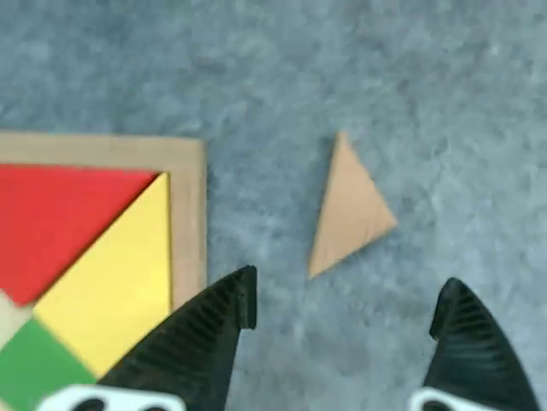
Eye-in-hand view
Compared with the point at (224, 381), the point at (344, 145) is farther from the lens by 26 mm.
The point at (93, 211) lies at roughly 125 mm from the camera.
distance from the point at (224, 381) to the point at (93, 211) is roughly 69 mm
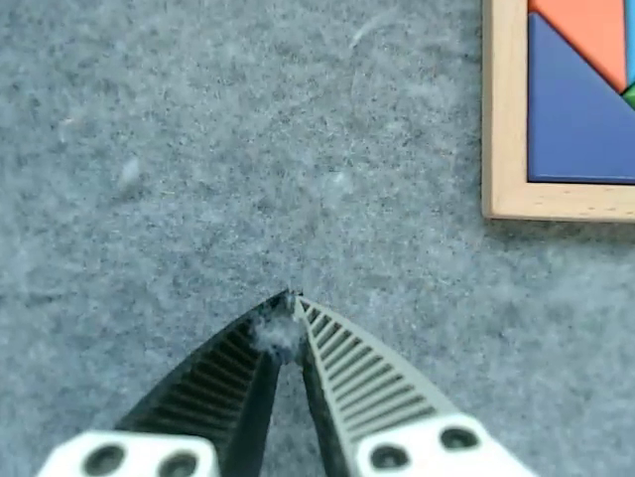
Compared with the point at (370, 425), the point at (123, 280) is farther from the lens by 51 mm.
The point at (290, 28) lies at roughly 136 mm from the camera.
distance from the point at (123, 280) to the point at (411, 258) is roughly 85 mm
